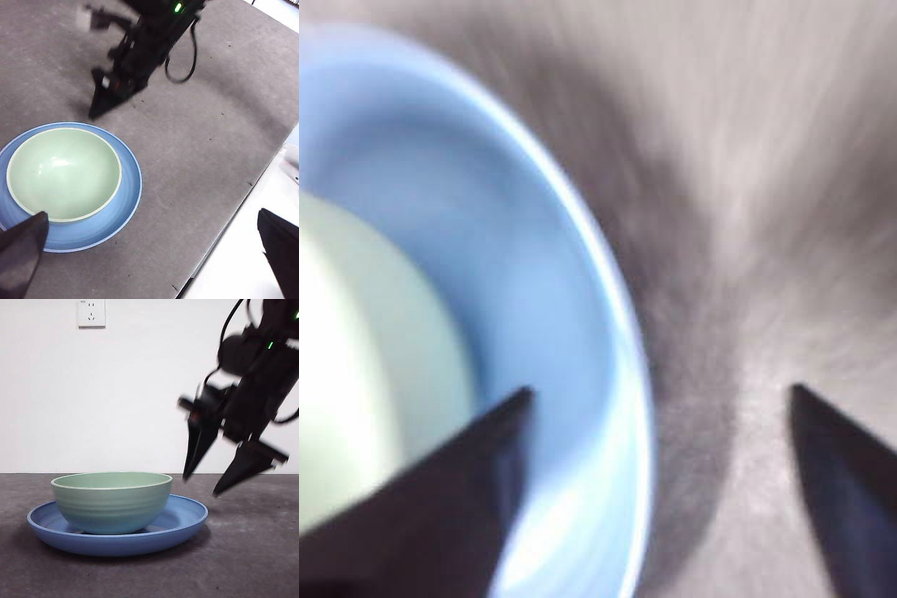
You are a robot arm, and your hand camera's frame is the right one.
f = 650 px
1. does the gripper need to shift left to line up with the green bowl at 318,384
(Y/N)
Y
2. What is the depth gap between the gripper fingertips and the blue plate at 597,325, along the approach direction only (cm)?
4.3 cm ahead.
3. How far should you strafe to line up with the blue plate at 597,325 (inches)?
Something like 0.6 in left.
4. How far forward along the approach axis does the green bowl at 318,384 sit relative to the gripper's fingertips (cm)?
Around 4.8 cm forward.
